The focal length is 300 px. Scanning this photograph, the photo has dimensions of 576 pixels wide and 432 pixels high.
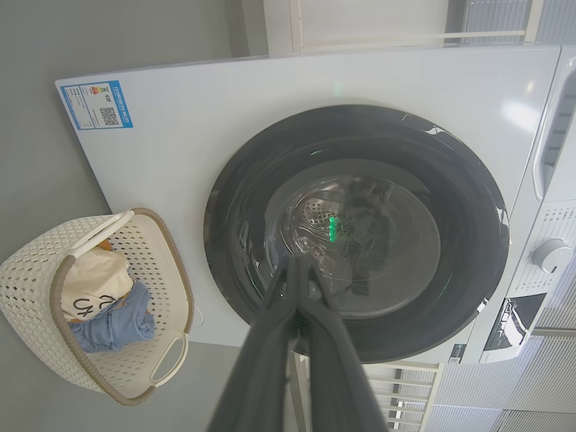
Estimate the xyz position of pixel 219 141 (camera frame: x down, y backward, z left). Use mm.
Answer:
(-105, -422, 96)

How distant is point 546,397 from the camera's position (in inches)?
71.51

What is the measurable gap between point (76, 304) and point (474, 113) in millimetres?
581

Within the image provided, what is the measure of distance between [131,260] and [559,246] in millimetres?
703

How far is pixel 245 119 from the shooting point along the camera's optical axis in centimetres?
39.9

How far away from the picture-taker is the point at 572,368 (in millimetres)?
1654

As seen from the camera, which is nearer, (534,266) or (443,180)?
(443,180)

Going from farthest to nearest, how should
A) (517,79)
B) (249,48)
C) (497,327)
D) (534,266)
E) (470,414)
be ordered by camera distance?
(470,414)
(249,48)
(497,327)
(534,266)
(517,79)

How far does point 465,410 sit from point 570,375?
71.4 cm

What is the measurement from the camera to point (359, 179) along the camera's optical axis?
0.448 m

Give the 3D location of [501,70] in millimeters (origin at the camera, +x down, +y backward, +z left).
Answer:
(-167, -313, -244)

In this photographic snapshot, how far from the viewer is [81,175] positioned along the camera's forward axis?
498 mm

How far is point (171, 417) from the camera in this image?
758 mm

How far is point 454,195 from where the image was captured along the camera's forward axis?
37.2cm

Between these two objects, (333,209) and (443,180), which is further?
(333,209)

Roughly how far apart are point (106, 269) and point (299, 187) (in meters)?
0.312

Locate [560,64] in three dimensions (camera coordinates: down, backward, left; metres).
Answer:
(-0.172, -0.299, -0.308)

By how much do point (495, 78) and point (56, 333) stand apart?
59.7 cm

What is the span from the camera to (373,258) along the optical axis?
528mm

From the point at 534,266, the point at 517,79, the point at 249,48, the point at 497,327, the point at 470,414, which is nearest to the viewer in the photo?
the point at 517,79

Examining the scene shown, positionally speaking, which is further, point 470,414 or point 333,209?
point 470,414

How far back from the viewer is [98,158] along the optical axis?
0.478 metres

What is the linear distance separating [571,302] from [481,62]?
5.937ft
